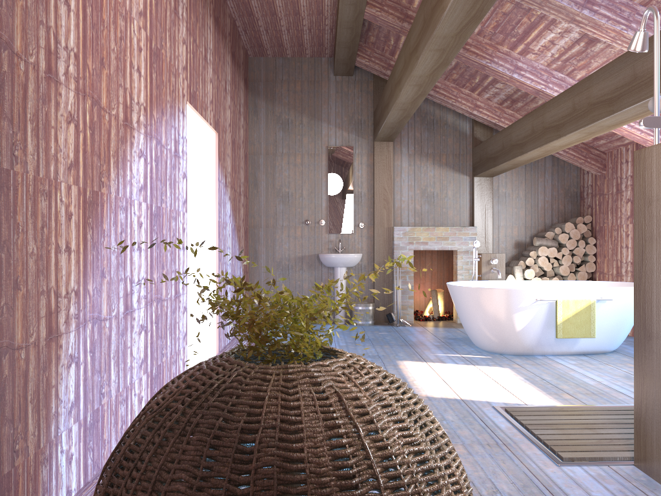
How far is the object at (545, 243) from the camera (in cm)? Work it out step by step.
Edge pixels: (532, 241), (558, 244)
True size ≈ 34.0 cm
Size in the image = √((558 - 532)² + (244 - 241)²) = 26 px
Focal length ≈ 570 px
Distance from the camera = focal length · true size / size in the image = 570 · 34.0 / 26 = 745.4 cm
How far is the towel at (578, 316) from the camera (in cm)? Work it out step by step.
Edge pixels: (555, 318), (595, 318)
True size ≈ 35.7 cm
Size in the image = 595 - 555 = 40 px
Distance from the camera = focal length · true size / size in the image = 570 · 35.7 / 40 = 508.7 cm
